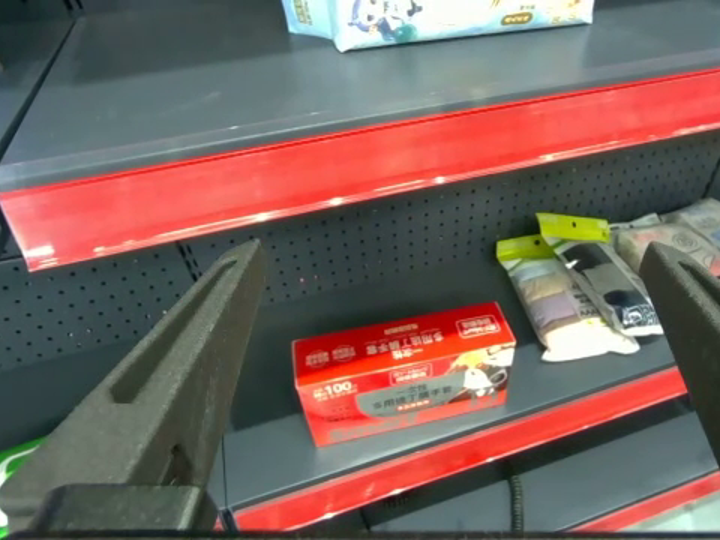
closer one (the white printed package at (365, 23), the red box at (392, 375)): white printed package
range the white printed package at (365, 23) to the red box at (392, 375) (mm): 323
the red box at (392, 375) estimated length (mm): 228
